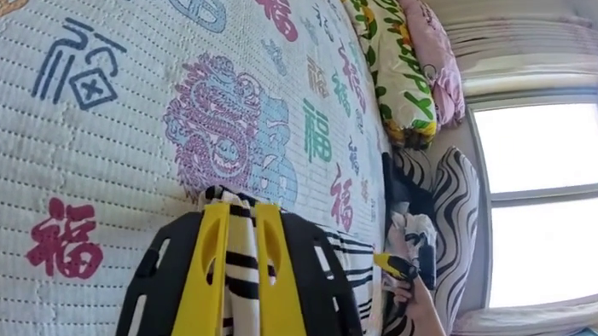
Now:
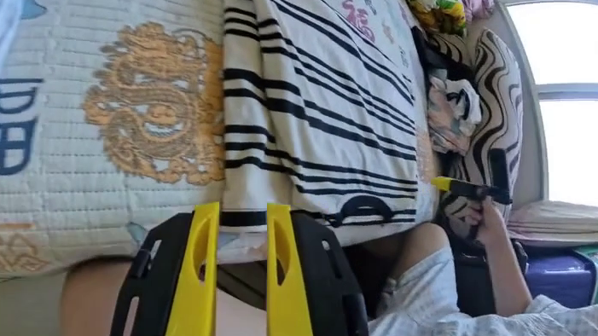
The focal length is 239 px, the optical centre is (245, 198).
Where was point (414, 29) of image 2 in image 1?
[384, 156]
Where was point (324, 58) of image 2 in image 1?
hidden
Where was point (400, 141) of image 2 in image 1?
hidden
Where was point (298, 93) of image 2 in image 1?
out of view
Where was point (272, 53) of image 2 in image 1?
out of view
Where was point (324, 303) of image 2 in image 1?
on the gripper
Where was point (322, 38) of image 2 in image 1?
hidden
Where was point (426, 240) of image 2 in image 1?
out of view
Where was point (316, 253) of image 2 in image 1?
on the gripper
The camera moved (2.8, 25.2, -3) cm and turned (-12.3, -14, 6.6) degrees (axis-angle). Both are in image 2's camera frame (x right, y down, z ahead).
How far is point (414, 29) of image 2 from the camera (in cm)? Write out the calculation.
Same point in image 1: (384, 156)
Lens distortion: too large to triangulate
Estimated depth: about 59.8 cm
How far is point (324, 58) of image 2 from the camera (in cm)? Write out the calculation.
Same point in image 1: hidden, so can't triangulate
Estimated depth: about 26.9 cm
